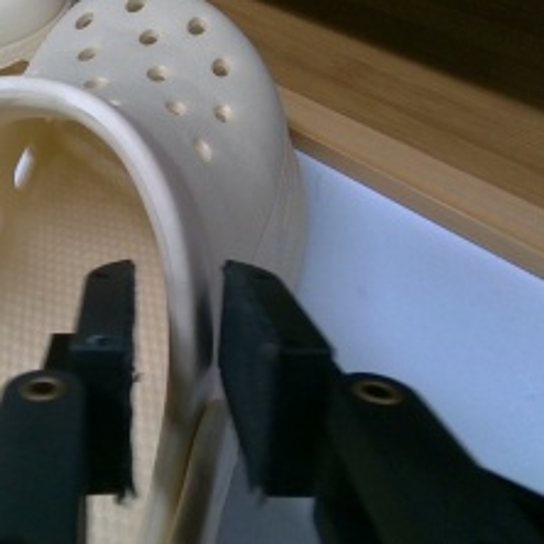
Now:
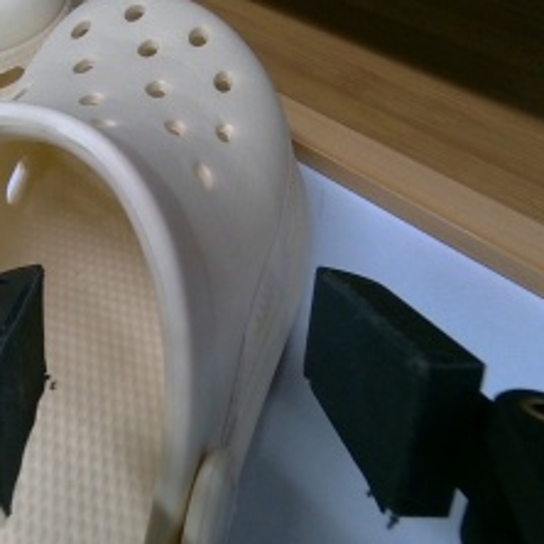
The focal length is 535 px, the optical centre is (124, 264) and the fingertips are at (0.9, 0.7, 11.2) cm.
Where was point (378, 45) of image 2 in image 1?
[370, 37]
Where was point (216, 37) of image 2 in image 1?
[214, 27]
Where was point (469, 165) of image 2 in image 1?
[458, 148]
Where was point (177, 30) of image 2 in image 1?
[176, 20]
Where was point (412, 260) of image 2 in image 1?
[403, 239]
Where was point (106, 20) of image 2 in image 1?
[108, 12]
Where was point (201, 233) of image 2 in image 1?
[200, 198]
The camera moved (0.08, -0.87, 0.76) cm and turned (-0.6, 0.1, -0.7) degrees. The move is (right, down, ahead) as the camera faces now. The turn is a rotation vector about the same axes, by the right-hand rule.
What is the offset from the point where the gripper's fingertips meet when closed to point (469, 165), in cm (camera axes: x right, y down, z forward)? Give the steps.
Match in image 1: (458, 148)
Lens distortion: small
With the camera's turn undone = (458, 148) rotated by (0.6, -0.1, 0.7) degrees = (459, 146)
Disparity in y = 146 - 165 = -19 px
Pixels from centre = 146 - 264 = -118 px
Depth = (focal length · move down - pixels from centre · move ahead) / disparity = (535 · (-0.87) - (-118) · 0.76) / (-19) = (-465.45 - (-89.68)) / (-19) = -375.77 / (-19) = 19.8 cm
Right of the camera ≈ 13.0 cm
Down from the camera ≈ -3.7 cm
From the fingertips = (right, down, depth) - fingertips = (13.0, -3.7, 19.8) - (0.9, 0.7, 11.2) = (12.1, -4.4, 8.6) cm
Would closing now pinch that exact spot? no
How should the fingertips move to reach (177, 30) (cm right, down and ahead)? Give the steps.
Match in image 1: (176, 20)
Lens distortion: small
With the camera's turn undone = (176, 20) rotated by (0.6, -0.1, 0.7) degrees = (178, 14)
Disparity in y = 14 - 30 = -16 px
Pixels from centre = 14 - 264 = -250 px
Depth = (focal length · move down - pixels from centre · move ahead) / disparity = (535 · (-0.87) - (-250) · 0.76) / (-16) = (-465.45 - (-190)) / (-16) = -275.45 / (-16) = 17.2 cm
Right of the camera = (x - centre x) · depth / focal length = (177 - 124) · 17.2 / 535 = 1.7 cm
Down from the camera = (y - centre y) · depth / focal length = (30 - 264) · 17.2 / 535 = -7.5 cm
From the fingertips = (right, down, depth) - fingertips = (1.7, -7.5, 17.2) - (0.9, 0.7, 11.2) = (0.8, -8.2, 6.0) cm
Would closing now pinch that exact spot? no
